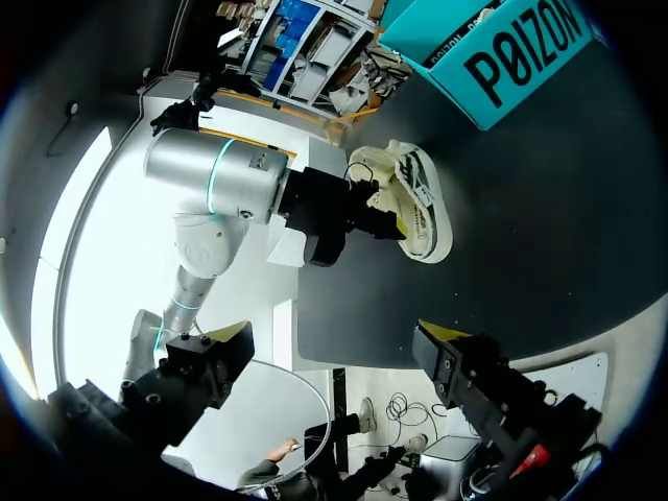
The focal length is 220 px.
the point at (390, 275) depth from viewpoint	0.4 m
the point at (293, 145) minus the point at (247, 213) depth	1.9 m
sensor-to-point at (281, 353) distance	1.3 m
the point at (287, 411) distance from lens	1.3 m
